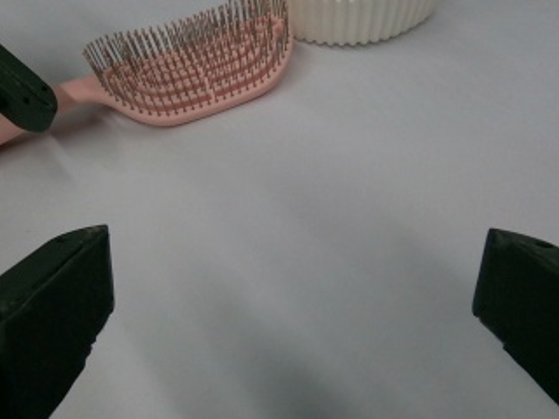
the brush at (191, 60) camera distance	0.228 metres.
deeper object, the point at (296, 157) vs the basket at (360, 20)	The basket at (360, 20).
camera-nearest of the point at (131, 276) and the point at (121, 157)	The point at (131, 276).
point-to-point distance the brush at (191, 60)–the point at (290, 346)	0.176 metres.
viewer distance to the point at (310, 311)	0.151 metres.
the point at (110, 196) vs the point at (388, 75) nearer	The point at (110, 196).
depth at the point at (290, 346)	0.144 metres.
